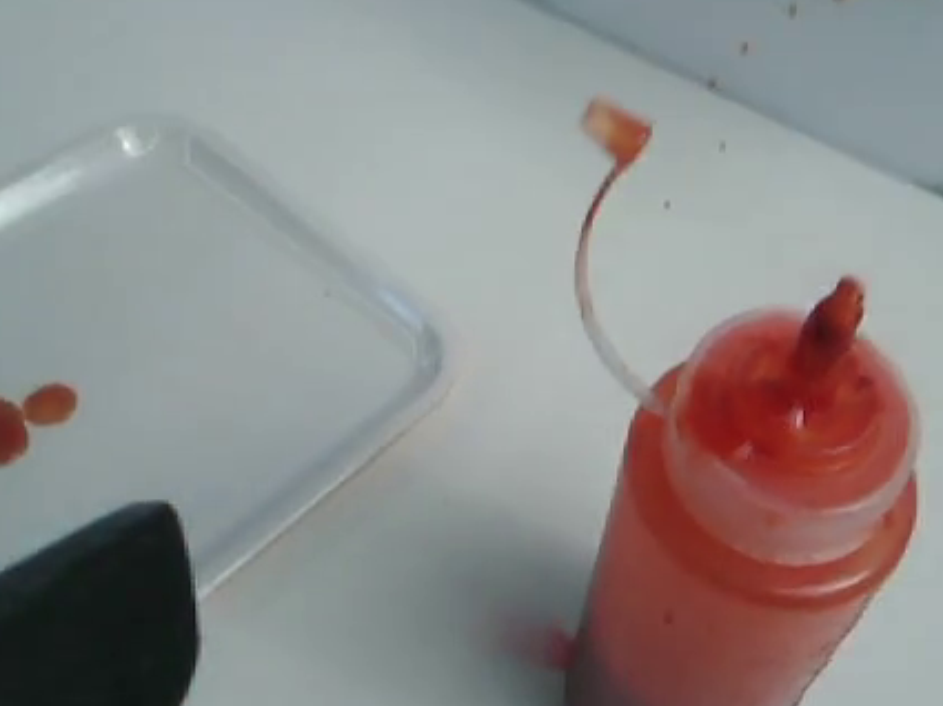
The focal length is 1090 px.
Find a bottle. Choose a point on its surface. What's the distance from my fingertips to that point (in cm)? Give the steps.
Where the fingertips would meet: at (637, 638), depth ≈ 12.0 cm
Bottle: at (759, 525), depth ≈ 23.0 cm
Ahead = object depth − fingertip depth = 23.0 − 12.0 = 11.0 cm
Right of the fingertips ≈ 2.7 cm
Down from the fingertips ≈ 0.7 cm
Straight-line distance = √(ahead² + right² + down²) = √(11.0² + 2.7² + 0.7²) = 11.3 cm
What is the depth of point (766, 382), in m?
0.235
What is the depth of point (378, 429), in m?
0.412
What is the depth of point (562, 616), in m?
0.382
